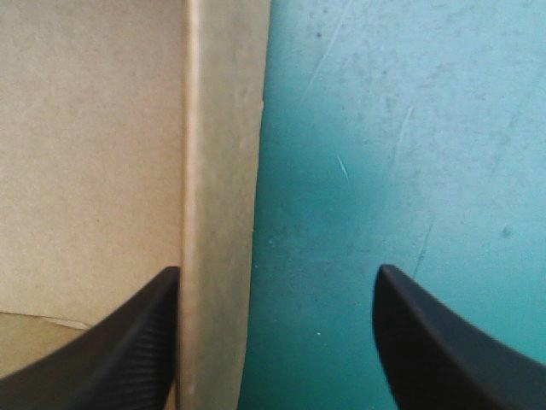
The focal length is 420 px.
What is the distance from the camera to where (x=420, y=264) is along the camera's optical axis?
0.19 meters

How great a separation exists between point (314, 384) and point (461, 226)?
0.10 meters

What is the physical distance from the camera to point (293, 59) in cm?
17.6

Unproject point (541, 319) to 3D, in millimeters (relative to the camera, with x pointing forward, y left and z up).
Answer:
(191, -121, -61)

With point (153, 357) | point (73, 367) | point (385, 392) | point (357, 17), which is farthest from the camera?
point (385, 392)

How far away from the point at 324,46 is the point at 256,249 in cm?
9.4

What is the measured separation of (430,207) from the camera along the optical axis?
185mm

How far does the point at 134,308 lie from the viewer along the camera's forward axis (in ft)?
0.31

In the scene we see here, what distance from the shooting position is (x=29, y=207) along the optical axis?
19.9 centimetres

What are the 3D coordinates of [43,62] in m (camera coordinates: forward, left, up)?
(0.184, 0.099, 0.053)

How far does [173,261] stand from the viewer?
20.0cm

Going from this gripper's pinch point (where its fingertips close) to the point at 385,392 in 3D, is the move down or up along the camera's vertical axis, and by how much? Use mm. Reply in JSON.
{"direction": "down", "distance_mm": 68}

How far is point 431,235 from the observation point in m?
0.19

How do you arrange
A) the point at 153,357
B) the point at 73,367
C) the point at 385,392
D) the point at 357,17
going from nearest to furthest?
the point at 73,367 < the point at 153,357 < the point at 357,17 < the point at 385,392

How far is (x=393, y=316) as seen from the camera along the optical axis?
4.07 inches

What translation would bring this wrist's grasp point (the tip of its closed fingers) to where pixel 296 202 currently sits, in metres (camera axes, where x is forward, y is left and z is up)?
(0.067, -0.010, 0.024)

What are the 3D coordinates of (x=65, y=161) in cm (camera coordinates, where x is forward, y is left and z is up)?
(19.3, 9.4, 1.1)

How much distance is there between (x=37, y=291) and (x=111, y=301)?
0.120 ft

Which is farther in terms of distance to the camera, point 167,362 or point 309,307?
point 309,307

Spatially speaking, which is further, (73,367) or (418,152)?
(418,152)

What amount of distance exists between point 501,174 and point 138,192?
15.8cm

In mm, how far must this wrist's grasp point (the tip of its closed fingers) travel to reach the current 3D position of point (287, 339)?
92

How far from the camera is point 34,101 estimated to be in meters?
0.19

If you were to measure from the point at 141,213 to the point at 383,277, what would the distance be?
4.88 inches

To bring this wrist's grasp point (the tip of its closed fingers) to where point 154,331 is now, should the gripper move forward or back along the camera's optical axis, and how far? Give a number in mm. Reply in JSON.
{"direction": "back", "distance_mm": 27}

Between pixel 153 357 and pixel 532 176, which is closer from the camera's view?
pixel 153 357
